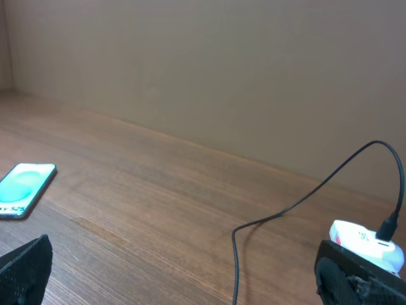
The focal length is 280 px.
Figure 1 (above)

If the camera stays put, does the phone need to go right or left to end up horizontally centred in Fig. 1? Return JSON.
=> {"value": "right"}
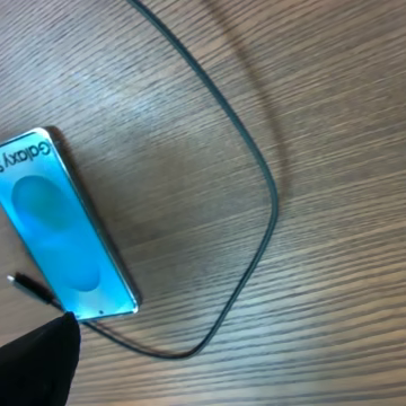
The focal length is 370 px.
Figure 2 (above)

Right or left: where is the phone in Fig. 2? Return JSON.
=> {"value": "left"}
